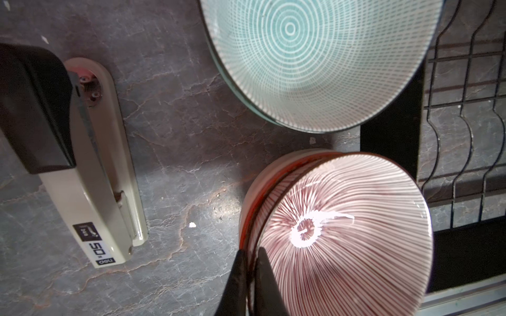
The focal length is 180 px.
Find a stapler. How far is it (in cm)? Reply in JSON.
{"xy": [90, 164], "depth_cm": 12.0}
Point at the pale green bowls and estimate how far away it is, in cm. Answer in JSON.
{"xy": [301, 54], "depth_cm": 12.0}
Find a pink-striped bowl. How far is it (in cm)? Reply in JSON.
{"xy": [342, 232], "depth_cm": 14.0}
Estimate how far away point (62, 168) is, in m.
0.11
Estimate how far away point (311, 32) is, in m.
0.12
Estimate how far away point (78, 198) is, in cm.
11.6
